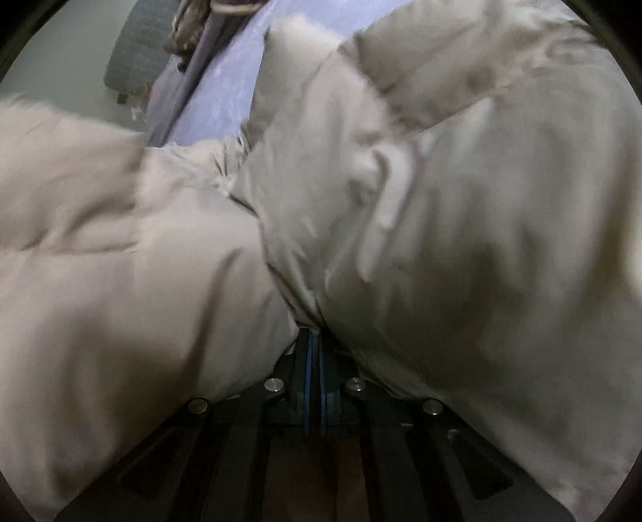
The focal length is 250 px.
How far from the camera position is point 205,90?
1.263 feet

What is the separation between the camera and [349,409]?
67mm

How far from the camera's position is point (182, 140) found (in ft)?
1.430

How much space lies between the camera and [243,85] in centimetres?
25.8

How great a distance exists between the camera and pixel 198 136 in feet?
1.174

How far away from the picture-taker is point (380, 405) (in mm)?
64

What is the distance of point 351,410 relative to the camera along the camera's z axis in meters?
0.067

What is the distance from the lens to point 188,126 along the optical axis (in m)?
0.421
